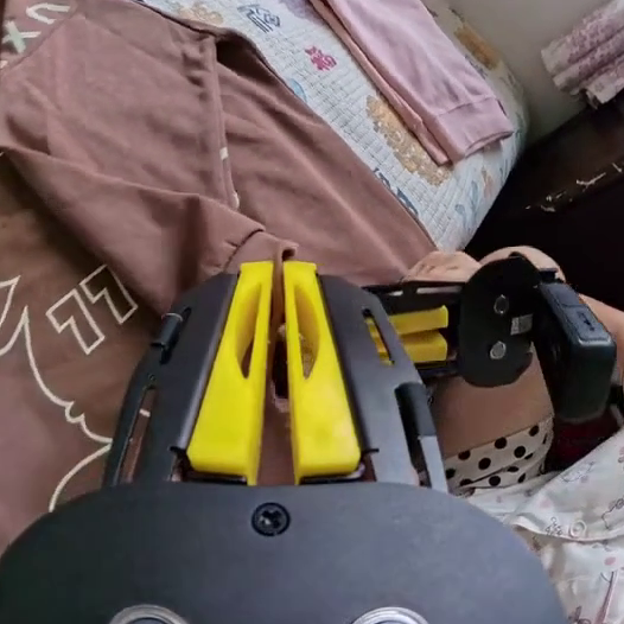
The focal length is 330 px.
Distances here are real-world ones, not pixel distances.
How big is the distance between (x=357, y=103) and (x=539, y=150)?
105.6 centimetres

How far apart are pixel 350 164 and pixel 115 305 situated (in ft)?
1.152

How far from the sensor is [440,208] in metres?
0.533

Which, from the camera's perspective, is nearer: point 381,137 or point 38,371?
point 38,371

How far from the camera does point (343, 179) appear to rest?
1.389 ft

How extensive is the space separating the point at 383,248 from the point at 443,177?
0.853 feet

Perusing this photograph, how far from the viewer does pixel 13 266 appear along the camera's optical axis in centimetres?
22.8

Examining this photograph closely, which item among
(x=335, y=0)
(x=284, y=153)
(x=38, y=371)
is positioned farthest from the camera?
(x=335, y=0)

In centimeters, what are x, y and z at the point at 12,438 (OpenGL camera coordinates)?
(-25.7, -12.5, -20.9)

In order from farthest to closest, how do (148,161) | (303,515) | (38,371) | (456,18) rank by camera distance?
1. (456,18)
2. (148,161)
3. (38,371)
4. (303,515)

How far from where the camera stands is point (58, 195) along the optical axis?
0.243 metres

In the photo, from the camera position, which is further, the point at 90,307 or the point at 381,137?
the point at 381,137

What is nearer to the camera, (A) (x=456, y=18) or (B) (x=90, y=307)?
(B) (x=90, y=307)

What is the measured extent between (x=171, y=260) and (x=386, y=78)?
21.61 inches

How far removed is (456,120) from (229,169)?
535 mm

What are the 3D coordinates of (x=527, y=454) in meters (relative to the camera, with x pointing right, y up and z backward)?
(0.353, -0.243, -0.466)

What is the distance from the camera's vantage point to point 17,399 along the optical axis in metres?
0.217

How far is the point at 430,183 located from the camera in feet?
1.756

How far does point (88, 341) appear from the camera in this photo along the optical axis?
10.10 inches

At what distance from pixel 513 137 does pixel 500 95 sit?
20.6 cm

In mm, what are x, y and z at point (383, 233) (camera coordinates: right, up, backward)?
(98, 104, -436)

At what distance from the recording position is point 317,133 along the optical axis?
1.362 ft

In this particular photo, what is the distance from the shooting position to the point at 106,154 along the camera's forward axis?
28.0 cm
